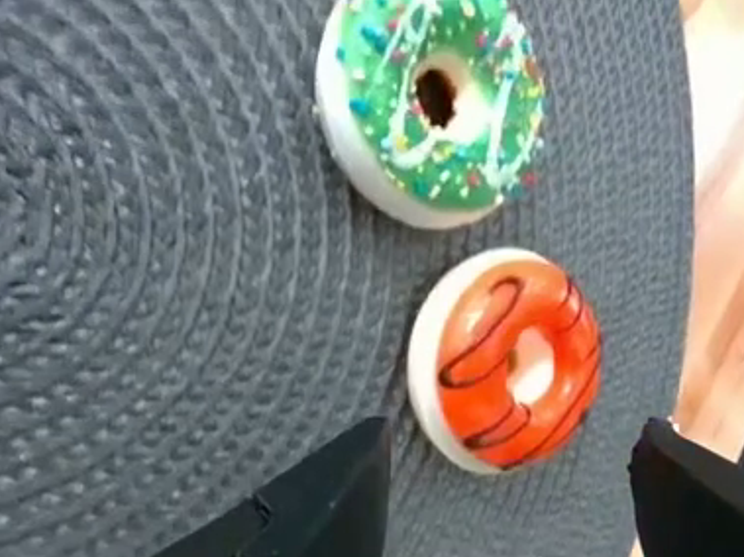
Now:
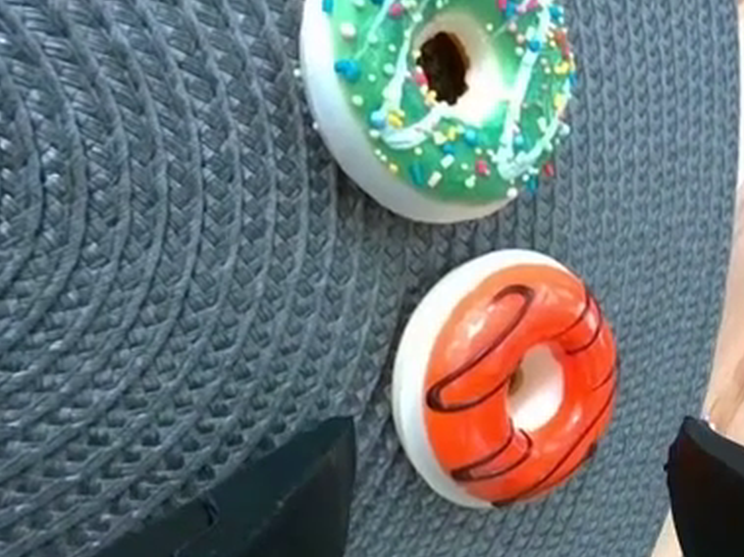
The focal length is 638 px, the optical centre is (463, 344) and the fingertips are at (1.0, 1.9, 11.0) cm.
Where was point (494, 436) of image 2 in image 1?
[497, 408]
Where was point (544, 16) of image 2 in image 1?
[516, 50]
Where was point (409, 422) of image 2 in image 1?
[424, 401]
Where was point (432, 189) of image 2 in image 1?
[433, 200]
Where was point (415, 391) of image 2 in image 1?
[427, 373]
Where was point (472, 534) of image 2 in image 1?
[483, 500]
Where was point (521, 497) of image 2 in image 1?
[524, 460]
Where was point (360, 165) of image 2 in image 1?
[373, 185]
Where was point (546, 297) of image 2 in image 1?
[534, 286]
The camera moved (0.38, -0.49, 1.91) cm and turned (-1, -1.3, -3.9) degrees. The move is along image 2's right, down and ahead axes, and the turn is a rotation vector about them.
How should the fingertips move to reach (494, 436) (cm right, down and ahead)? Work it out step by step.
Same point in image 1: (497, 408)
Lens distortion: small
Corrected for the turn = (497, 408) rotated by (1, 1.3, 3.9) degrees = (507, 400)
Shift in y = 400 − 436 = -36 px
Pixels from centre = 400 − 344 = 56 px
Depth = (focal length × move down − pixels from centre × move ahead) / shift = (638 × (-0.49) − 56 × 1.91) / (-36) = (-312.62 − 106.96) / (-36) = -419.58 / (-36) = 11.7 cm
Right of the camera = (x − centre x) × depth / focal length = (494 − 463) × 11.7 / 638 = 0.6 cm
Down from the camera = (y − centre y) × depth / focal length = (436 − 344) × 11.7 / 638 = 1.7 cm
From the fingertips = (right, down, depth) − fingertips = (0.6, 1.7, 11.7) − (1.0, 1.9, 11.0) = (-0.4, -0.2, 0.7) cm
Between the fingers? maybe
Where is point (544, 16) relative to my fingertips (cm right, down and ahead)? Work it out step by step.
Same point in image 1: (516, 50)
Lens distortion: small
Corrected for the turn = (516, 50) rotated by (1, 1.3, 3.9) degrees = (552, 40)
Shift in y = 40 − 16 = 24 px
Pixels from centre = 40 − 344 = -304 px
Depth = (focal length × move down − pixels from centre × move ahead) / shift = (638 × (-0.49) − (-304) × 1.91) / 24 = (-312.62 − (-580.64)) / 24 = 268.02 / 24 = 11.2 cm
Right of the camera = (x − centre x) × depth / focal length = (544 − 463) × 11.2 / 638 = 1.4 cm
Down from the camera = (y − centre y) × depth / focal length = (16 − 344) × 11.2 / 638 = -5.8 cm
From the fingertips = (right, down, depth) − fingertips = (1.4, -5.8, 11.2) − (1.0, 1.9, 11.0) = (0.4, -7.7, 0.2) cm
Between the fingers? no
